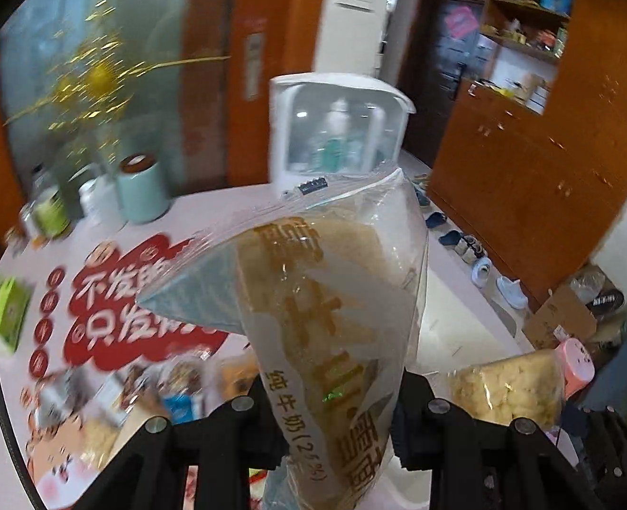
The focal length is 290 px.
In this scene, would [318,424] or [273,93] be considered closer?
[318,424]

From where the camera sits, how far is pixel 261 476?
26.1 cm

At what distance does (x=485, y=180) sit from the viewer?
5.664ft

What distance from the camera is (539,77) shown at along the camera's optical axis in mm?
1196

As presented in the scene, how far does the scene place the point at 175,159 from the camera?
66.5 centimetres

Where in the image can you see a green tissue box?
(9, 311)

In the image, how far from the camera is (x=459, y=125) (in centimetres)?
182.2

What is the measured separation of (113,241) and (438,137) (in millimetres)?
2967

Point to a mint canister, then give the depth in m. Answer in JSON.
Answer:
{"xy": [142, 190], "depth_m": 0.536}

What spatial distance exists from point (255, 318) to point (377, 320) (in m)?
0.034

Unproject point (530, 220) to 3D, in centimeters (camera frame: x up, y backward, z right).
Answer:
(24.6, -144.2, 133.4)

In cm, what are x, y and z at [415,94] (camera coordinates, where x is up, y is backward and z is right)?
(184.3, -280.1, 110.3)

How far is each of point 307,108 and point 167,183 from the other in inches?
16.79

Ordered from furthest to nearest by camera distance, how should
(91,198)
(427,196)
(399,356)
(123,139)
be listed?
(427,196) > (123,139) > (91,198) > (399,356)

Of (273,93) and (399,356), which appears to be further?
(273,93)

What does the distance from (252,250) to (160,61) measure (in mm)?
672

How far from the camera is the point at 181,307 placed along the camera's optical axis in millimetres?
88

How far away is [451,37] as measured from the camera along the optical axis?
2069mm

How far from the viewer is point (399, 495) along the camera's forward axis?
0.196 m
